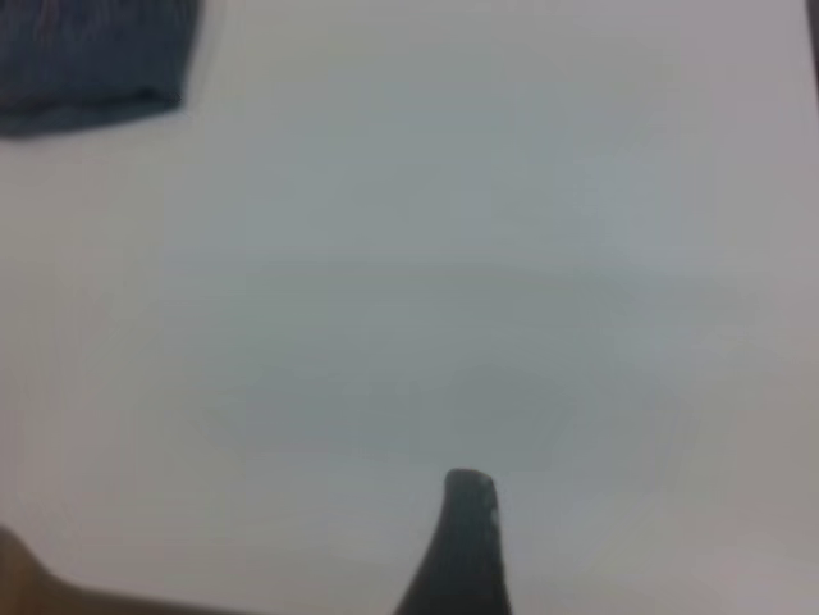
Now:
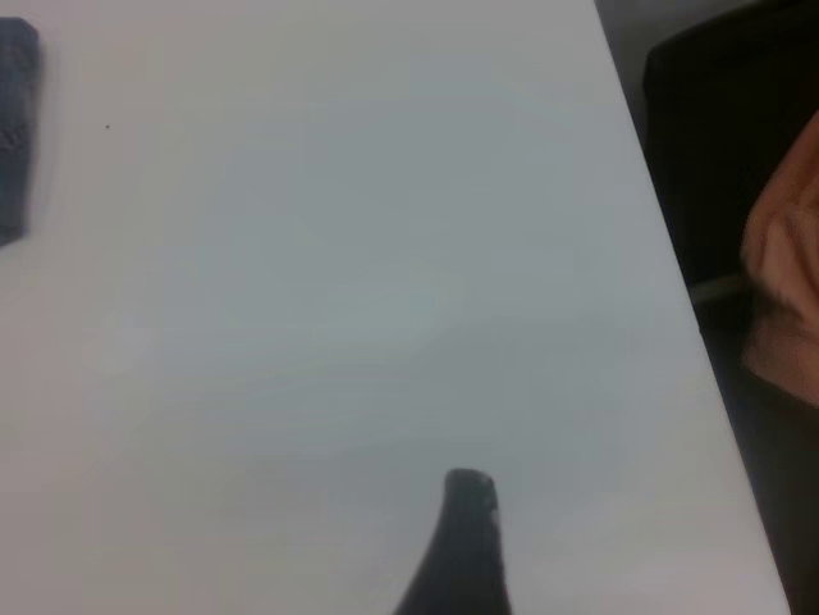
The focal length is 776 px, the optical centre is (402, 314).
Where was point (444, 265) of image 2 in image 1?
[587, 225]
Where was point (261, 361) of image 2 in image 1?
[385, 288]
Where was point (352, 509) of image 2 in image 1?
[452, 450]
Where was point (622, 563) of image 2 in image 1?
[719, 563]
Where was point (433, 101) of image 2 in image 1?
[605, 50]
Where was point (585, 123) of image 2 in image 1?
[766, 101]
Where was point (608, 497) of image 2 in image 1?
[717, 496]
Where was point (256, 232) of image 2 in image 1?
[400, 157]
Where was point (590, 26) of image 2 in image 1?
out of view
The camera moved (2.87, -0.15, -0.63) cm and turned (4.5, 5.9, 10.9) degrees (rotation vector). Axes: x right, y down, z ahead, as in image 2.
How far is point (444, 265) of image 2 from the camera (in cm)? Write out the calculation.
Same point in image 1: (587, 225)
Lens distortion: small
With the camera's turn undone = (587, 225) rotated by (-4.5, -5.9, -10.9) degrees = (490, 262)
Parallax in x = 490 - 444 = 46 px
Pixels from centre = 490 - 402 = 88 px
Depth = (focal length * move right - pixels from centre * move ahead) / parallax = (776 * 2.87 - 88 * (-0.63)) / 46 = (2227.12 - (-55.44)) / 46 = 2282.56 / 46 = 49.6 cm
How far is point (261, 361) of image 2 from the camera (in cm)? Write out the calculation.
Same point in image 1: (385, 288)
Lens distortion: small
With the camera's turn undone = (385, 288) rotated by (-4.5, -5.9, -10.9) degrees = (306, 360)
Parallax in x = 306 - 261 = 45 px
Pixels from centre = 306 - 402 = -96 px
Depth = (focal length * move right - pixels from centre * move ahead) / parallax = (776 * 2.87 - (-96) * (-0.63)) / 45 = (2227.12 - 60.48) / 45 = 2166.64 / 45 = 48.1 cm
